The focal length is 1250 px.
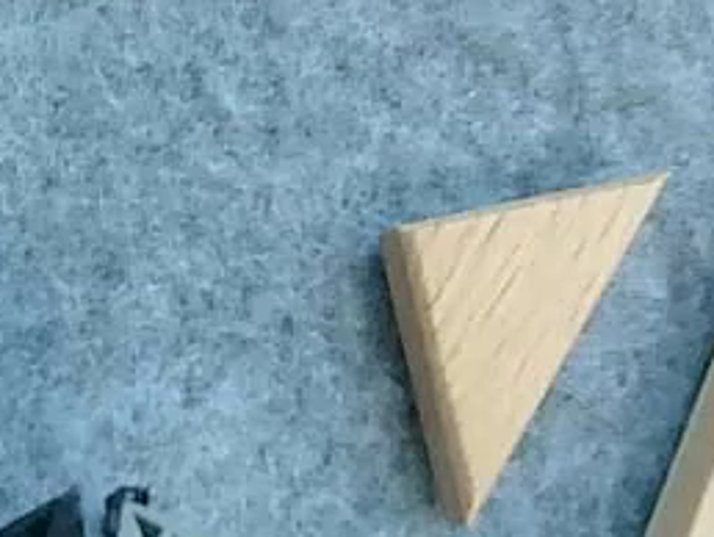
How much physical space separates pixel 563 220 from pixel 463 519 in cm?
3.6

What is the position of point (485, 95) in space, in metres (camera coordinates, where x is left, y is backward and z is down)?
(-0.015, -0.157, -0.021)

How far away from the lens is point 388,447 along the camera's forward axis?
146 millimetres

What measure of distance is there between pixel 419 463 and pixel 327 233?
1.13 inches

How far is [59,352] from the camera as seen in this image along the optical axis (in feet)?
0.441

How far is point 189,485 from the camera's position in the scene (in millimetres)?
137

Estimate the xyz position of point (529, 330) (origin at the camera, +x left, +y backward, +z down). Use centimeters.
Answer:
(-1.9, -14.5, 0.7)

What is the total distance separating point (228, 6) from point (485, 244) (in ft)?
0.133

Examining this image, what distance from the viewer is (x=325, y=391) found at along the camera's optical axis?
0.474ft

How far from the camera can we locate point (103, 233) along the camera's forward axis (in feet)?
0.454

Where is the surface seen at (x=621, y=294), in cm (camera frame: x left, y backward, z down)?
(-3.2, -16.0, 0.3)

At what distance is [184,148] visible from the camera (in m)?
0.143

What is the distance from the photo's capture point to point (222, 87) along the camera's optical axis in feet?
0.479

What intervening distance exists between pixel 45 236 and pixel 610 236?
0.064m

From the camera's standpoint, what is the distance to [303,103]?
5.87 inches

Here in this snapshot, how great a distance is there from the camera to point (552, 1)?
0.163 m

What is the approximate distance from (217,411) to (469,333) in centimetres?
2.9
